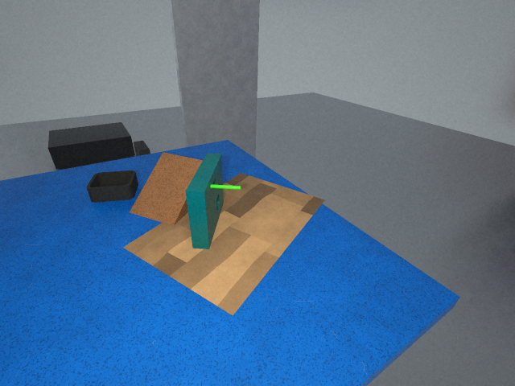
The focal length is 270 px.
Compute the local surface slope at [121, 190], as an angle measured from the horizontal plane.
88 degrees
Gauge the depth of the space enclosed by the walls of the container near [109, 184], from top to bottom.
0.03 m
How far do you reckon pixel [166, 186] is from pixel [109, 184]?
0.18 m
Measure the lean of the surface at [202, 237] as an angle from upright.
0 degrees
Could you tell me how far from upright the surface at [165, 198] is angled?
56 degrees
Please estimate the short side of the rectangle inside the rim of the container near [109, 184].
0.07 m
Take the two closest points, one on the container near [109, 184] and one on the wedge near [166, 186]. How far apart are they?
0.03 m
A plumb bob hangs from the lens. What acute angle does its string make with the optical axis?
59 degrees
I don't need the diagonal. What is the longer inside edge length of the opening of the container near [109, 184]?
0.08 m
